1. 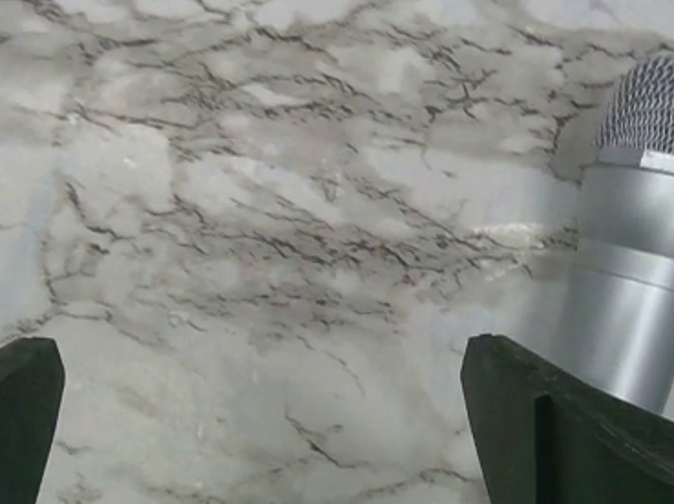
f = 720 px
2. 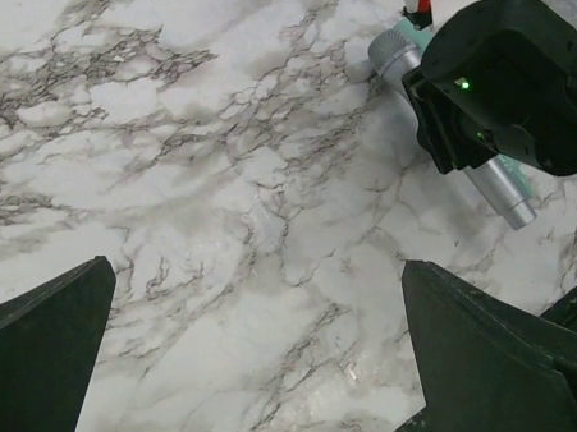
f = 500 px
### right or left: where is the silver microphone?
Right.

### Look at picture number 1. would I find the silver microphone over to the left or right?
Right.

